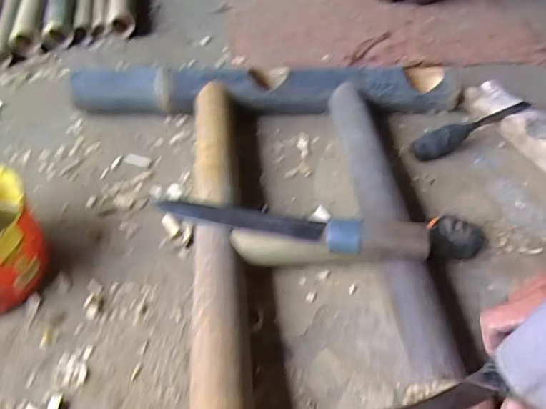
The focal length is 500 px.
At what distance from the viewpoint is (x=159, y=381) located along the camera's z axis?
19.80 inches

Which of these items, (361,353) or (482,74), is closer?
(361,353)

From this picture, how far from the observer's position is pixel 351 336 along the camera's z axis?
1.789 ft

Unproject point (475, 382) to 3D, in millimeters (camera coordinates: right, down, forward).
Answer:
(134, 118, 329)

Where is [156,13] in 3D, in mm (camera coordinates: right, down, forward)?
(-240, -395, 1023)

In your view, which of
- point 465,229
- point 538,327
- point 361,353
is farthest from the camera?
point 465,229

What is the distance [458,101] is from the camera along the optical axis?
786 millimetres

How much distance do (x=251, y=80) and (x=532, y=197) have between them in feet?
1.441

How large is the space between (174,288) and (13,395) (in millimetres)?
189

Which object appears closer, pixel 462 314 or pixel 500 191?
pixel 462 314

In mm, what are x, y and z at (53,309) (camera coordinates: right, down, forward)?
(-244, 117, 551)

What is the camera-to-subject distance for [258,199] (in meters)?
0.676

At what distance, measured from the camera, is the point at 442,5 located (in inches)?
39.62

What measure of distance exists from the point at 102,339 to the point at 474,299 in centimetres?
42.3

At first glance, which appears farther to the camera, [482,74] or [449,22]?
[449,22]

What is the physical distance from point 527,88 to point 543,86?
0.029 m

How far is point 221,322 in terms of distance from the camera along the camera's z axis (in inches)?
19.02

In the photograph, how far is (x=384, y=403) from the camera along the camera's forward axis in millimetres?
492

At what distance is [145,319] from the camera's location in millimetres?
547

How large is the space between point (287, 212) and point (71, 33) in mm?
552

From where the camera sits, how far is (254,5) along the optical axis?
1019 mm

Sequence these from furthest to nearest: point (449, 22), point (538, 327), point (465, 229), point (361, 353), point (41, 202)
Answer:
1. point (449, 22)
2. point (41, 202)
3. point (465, 229)
4. point (361, 353)
5. point (538, 327)

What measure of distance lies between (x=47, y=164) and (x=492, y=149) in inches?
25.65
